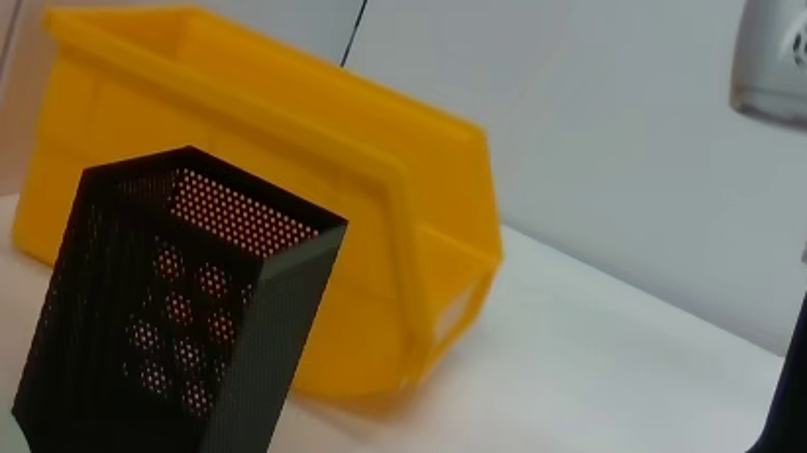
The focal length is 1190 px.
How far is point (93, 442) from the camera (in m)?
0.399
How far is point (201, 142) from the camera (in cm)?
52.0
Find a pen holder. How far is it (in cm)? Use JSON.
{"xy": [169, 344], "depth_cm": 38.4}
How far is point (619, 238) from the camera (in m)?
0.891
